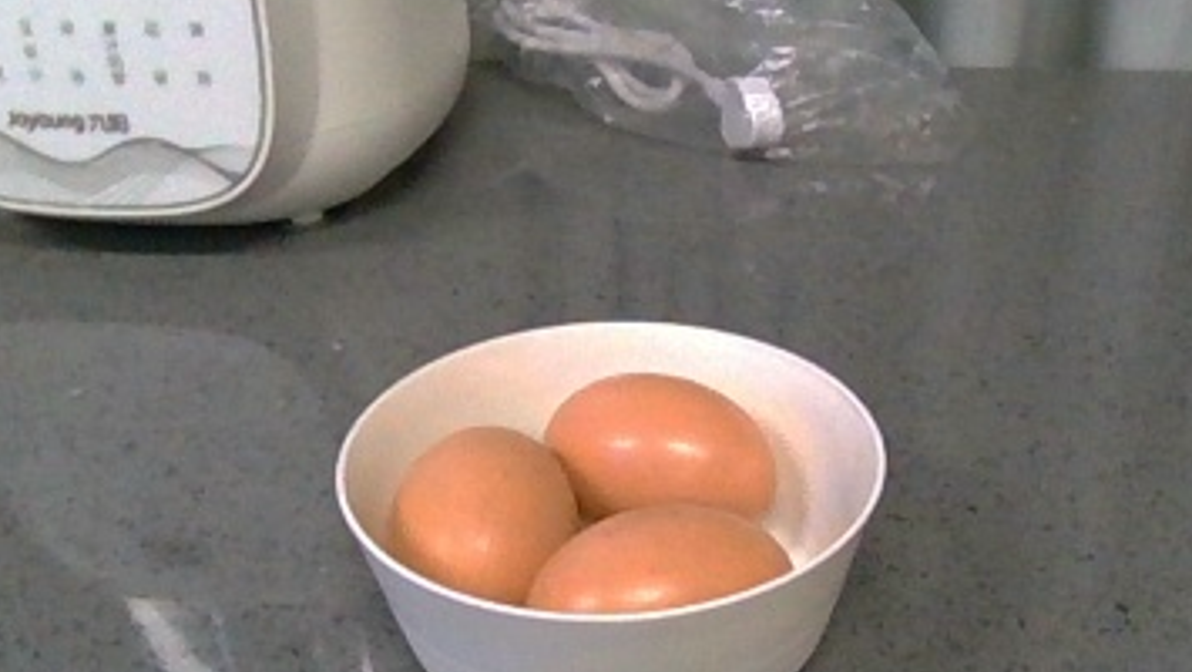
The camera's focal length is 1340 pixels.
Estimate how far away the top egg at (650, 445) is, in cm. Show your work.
Real size ≈ 5.2 cm
Endpoints: (548, 443), (770, 448)
Size in the image = sqrt((770 - 548)^2 + (448 - 443)^2) = 222 px
Distance from the camera = focal length * real size / size in the image = 1340 * 5.2 / 222 = 31.4 cm
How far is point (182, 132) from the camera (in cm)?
46.0
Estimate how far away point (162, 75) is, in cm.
45.0
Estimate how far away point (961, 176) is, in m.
0.570
